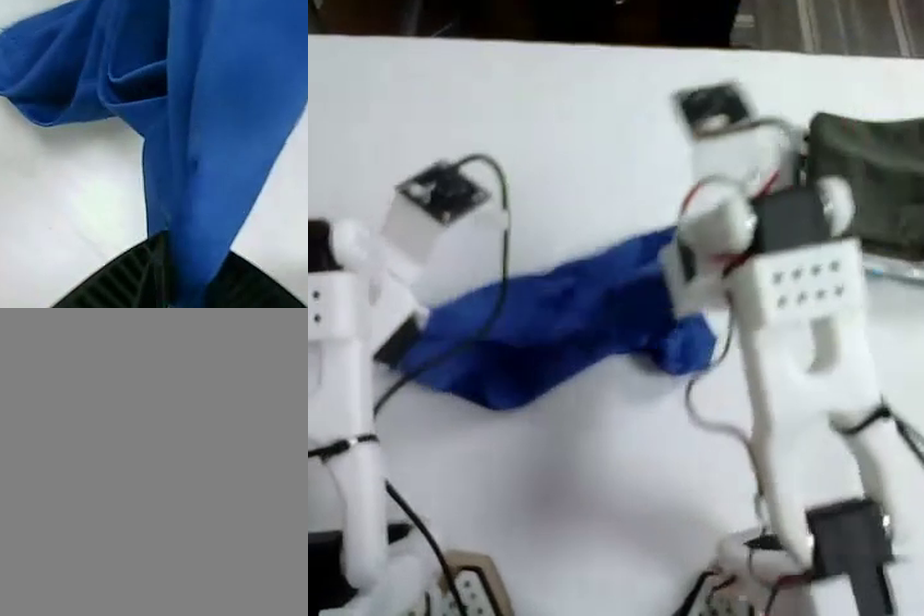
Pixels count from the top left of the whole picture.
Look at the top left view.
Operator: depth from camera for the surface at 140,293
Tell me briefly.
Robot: It's 10.7 cm away.
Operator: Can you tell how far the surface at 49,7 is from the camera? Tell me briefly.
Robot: It's 19.4 cm away.
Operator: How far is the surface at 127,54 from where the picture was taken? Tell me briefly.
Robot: 19.0 cm, roughly.
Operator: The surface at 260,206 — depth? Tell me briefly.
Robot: That's 21.9 cm.
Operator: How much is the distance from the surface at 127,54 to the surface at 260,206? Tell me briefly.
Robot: Best guess: 8.9 cm.
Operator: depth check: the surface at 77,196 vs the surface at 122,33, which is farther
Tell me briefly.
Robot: The surface at 77,196 is the farther one.
